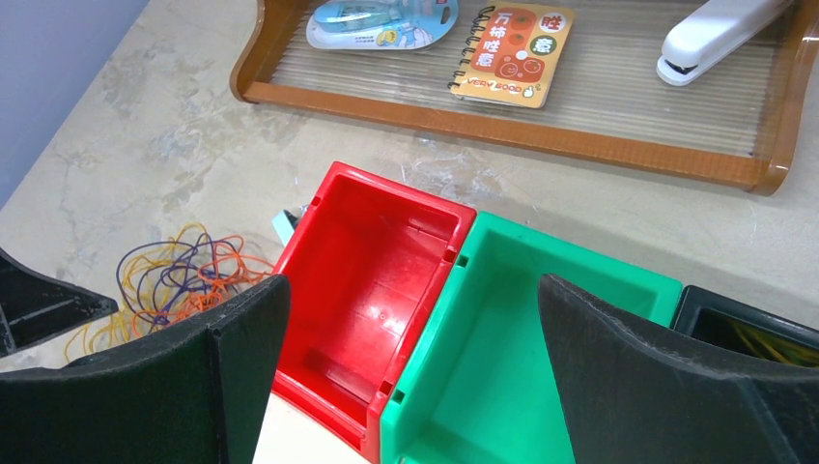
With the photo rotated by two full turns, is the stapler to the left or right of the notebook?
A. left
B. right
B
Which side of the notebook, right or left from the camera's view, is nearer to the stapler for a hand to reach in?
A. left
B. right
B
